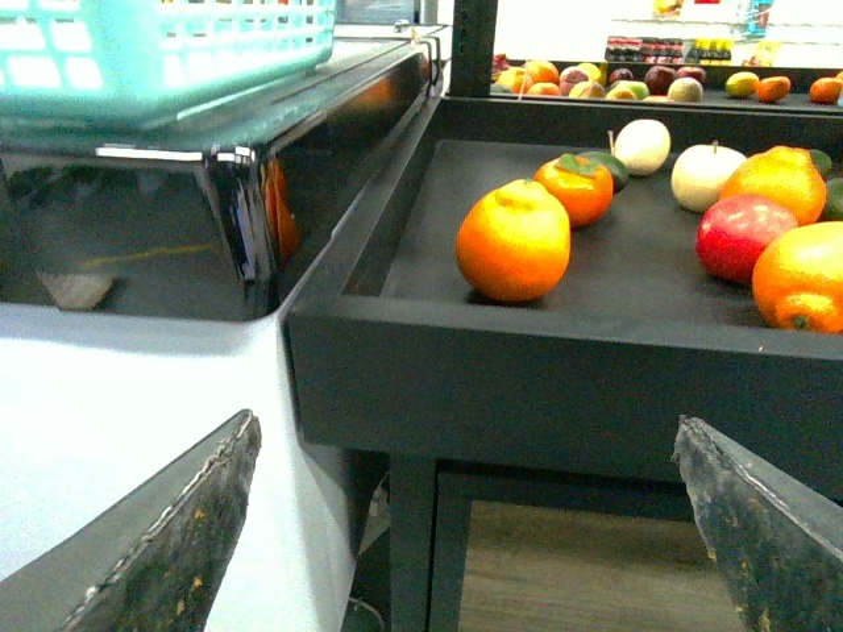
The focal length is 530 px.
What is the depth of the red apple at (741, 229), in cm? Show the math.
Actual size ≈ 7.7 cm
Opposite edges: (707, 271), (768, 199)
Size in pixels = √((768 − 707)² + (271 − 199)²) = 94 px
Distance = focal length × actual size ÷ size in pixels = 530 × 7.7 ÷ 94 = 43.4 cm
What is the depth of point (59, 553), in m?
0.06
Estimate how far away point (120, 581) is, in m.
0.06
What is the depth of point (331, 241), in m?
0.32
